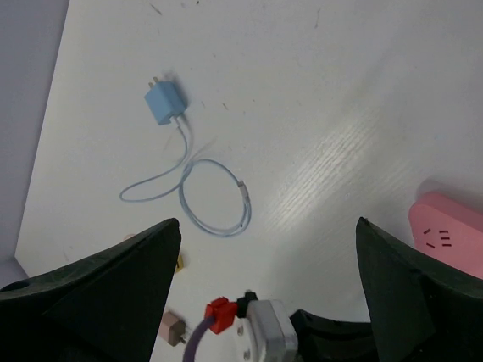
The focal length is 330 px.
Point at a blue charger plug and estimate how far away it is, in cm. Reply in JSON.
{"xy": [163, 98], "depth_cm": 42.6}
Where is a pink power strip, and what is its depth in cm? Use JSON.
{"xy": [454, 234], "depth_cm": 28.5}
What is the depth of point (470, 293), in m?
0.069
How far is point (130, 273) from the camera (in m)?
0.102
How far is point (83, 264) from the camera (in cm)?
9.3
